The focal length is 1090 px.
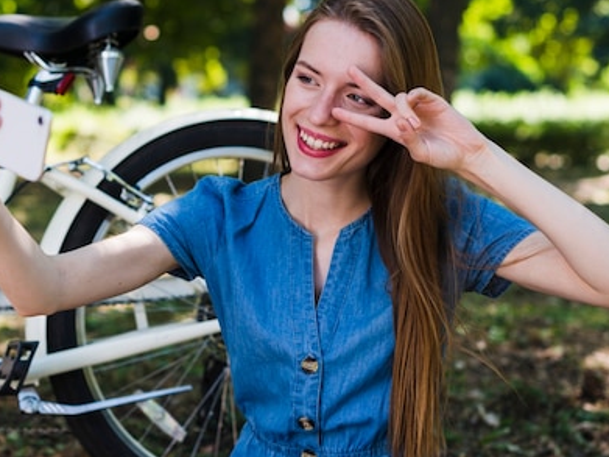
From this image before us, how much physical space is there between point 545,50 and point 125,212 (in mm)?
18869

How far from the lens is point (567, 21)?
16.8 m

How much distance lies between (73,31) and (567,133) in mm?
16107

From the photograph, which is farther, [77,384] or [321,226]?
[77,384]

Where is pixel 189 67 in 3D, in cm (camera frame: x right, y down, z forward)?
(-148, -206, 1383)

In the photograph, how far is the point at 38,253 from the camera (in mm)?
1760

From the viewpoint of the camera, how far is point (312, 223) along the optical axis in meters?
2.09

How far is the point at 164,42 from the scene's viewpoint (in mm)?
9559

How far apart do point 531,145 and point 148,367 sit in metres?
14.8

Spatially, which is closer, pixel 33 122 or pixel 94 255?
pixel 33 122

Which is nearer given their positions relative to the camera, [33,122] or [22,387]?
[33,122]

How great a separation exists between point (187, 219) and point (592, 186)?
1159 centimetres

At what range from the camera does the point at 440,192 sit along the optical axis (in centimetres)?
205

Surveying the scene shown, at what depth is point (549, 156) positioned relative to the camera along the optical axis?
1812 cm

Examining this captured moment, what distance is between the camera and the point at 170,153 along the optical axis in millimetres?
2914

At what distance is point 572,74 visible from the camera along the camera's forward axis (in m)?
40.7

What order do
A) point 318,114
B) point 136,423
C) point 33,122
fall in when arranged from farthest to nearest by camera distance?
point 136,423, point 318,114, point 33,122

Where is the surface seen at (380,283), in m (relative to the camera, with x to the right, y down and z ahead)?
(0.14, 0.10, 2.04)

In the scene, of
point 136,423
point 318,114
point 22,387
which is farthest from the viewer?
point 136,423

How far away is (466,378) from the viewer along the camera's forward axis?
4.13 metres

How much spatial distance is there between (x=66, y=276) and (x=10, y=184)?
873 mm

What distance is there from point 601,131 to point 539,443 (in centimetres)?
1506

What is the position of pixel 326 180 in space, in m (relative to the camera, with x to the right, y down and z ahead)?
(0.04, -0.09, 2.04)
